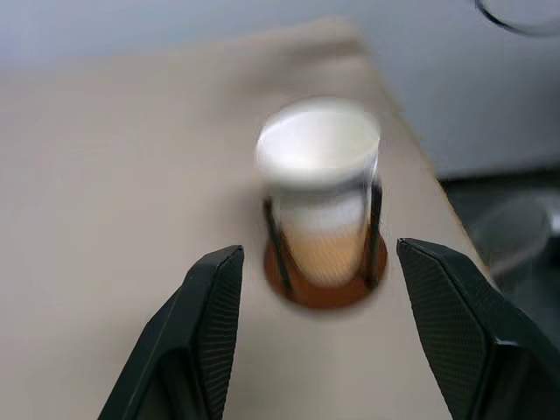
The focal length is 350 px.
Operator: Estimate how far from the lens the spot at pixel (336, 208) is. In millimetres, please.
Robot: It's about 198 mm away.
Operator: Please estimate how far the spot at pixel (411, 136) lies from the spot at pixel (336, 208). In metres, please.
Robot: The distance is about 0.211 m.
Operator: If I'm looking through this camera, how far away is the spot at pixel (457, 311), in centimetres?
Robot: Approximately 6.8 cm.
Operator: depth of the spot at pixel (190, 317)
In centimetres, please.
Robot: Roughly 6.6 cm.
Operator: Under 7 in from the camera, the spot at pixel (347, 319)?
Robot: no
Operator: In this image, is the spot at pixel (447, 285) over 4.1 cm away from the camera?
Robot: yes
